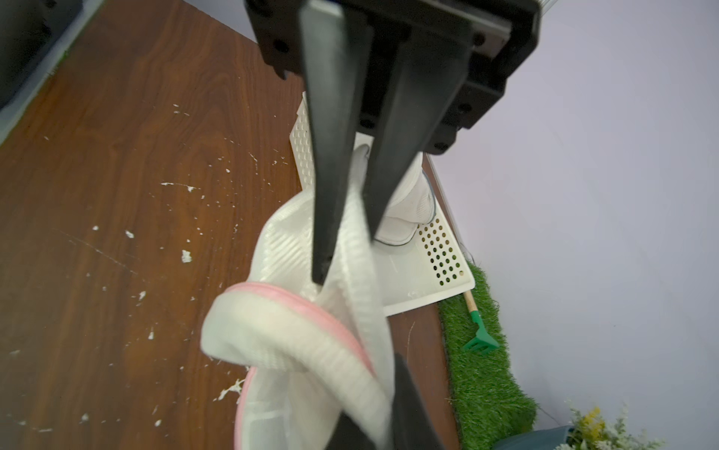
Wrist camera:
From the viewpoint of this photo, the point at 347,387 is 6.7 centimetres away.
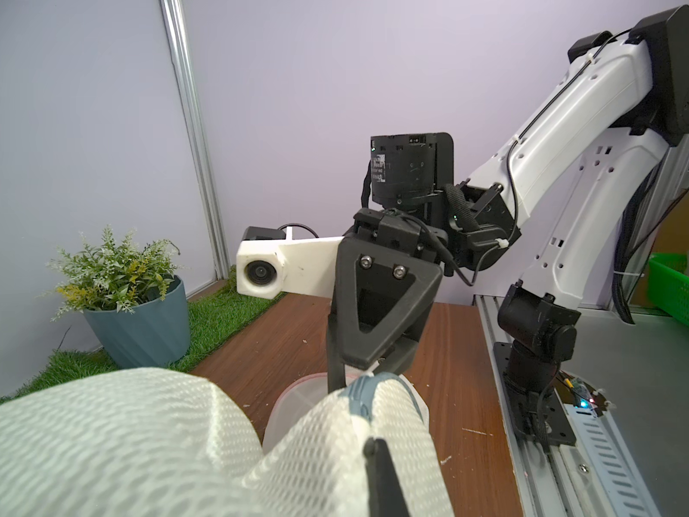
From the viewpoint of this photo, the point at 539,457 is 31.7 centimetres away.
